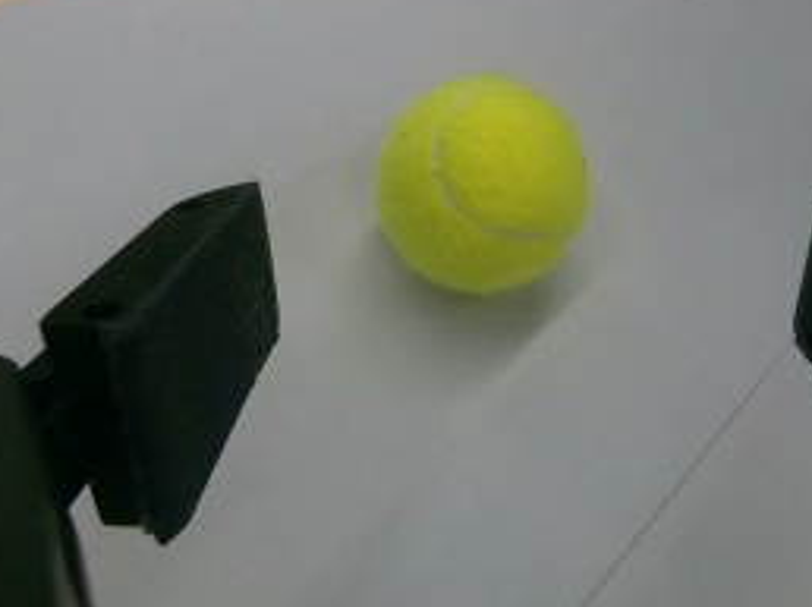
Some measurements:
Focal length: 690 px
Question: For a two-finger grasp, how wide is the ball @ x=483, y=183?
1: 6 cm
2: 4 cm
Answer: 1

